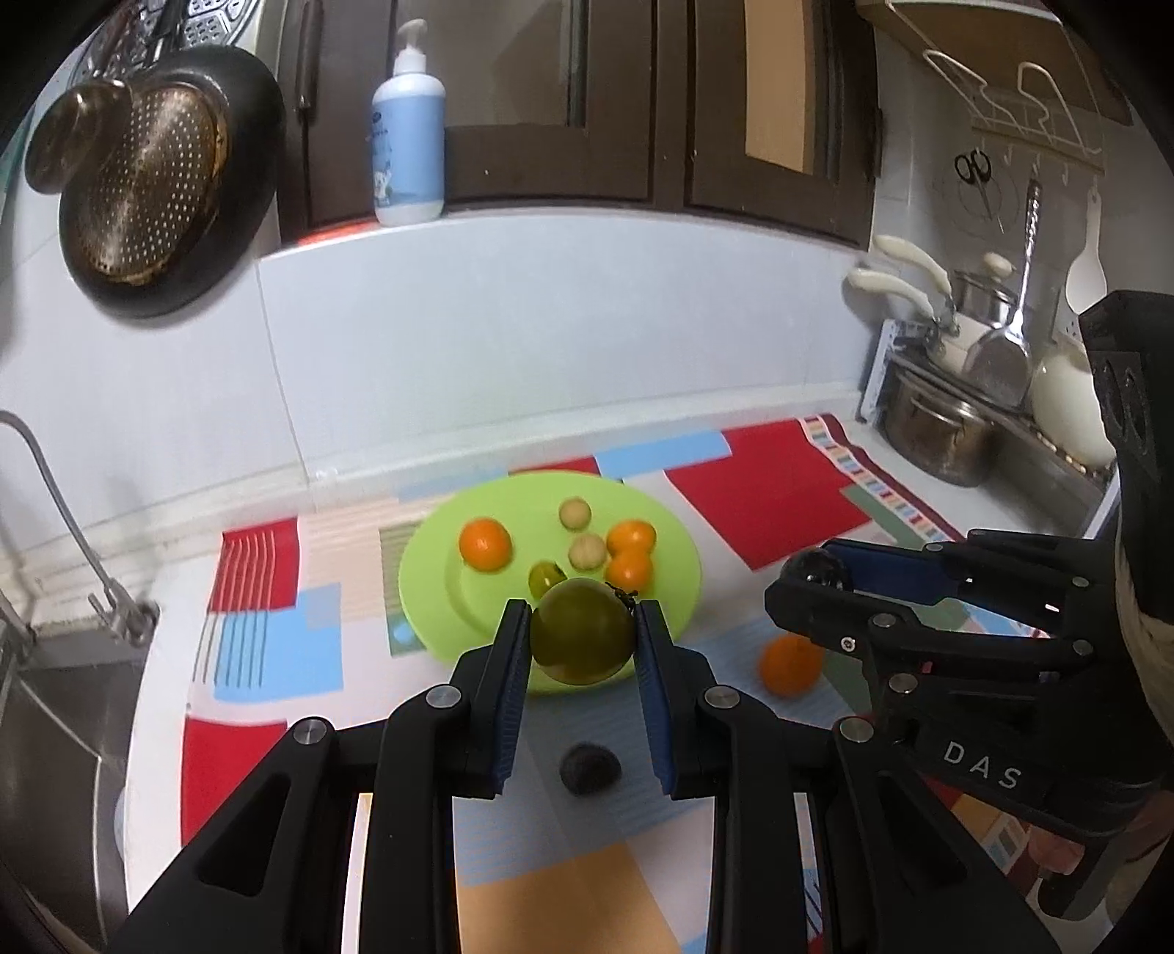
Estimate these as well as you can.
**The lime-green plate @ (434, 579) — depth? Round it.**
Depth: 31cm.

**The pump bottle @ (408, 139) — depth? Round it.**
Depth: 24cm.

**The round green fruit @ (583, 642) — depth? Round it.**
Depth: 11cm.

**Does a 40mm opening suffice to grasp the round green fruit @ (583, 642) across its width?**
Yes.

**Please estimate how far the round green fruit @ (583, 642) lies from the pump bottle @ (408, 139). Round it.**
Somewhere around 36cm.

